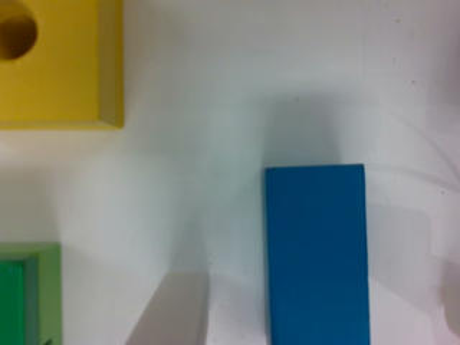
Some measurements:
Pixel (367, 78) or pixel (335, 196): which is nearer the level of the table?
It's pixel (367, 78).
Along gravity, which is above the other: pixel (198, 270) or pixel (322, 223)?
It's pixel (322, 223).
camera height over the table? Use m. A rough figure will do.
The camera is at 0.15 m.
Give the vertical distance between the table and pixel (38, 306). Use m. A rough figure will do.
It's 0.02 m up.
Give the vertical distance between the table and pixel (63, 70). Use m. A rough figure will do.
Its height is 0.03 m.
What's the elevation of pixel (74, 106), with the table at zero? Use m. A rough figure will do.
It's 0.03 m up.
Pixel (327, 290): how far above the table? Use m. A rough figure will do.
Its height is 0.03 m.
